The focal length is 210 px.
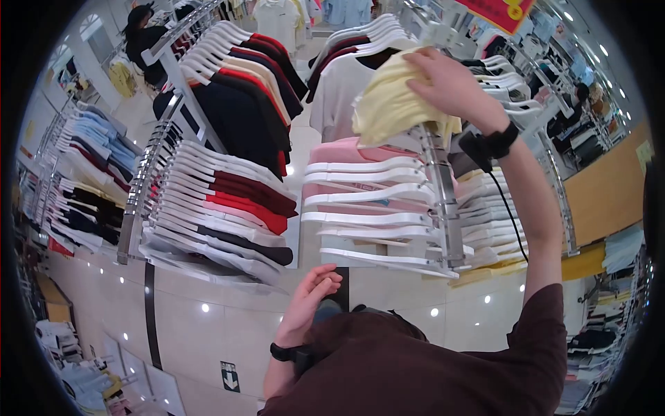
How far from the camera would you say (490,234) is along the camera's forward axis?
51.5 centimetres

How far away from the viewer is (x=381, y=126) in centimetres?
41.7

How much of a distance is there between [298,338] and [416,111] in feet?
1.612

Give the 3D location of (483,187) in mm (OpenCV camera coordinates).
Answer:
(473, -76, 562)

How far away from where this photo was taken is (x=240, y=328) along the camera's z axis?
1.425 metres

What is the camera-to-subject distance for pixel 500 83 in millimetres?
492

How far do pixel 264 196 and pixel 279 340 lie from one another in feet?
1.208

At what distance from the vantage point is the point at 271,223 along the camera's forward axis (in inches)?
24.21

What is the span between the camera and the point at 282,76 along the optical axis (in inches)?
20.72

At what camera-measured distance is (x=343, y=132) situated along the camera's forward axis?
0.709 metres

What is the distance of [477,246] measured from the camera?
0.534 m

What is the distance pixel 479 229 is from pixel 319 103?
0.635 m

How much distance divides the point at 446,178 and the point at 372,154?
0.916 ft

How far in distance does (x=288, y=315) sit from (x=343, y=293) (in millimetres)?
1193

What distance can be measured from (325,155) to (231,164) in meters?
0.255

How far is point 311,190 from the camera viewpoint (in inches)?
30.06

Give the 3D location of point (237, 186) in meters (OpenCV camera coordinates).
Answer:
(-0.250, -0.062, 0.499)

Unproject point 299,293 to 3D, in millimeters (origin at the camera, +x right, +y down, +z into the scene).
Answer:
(-71, 160, 388)
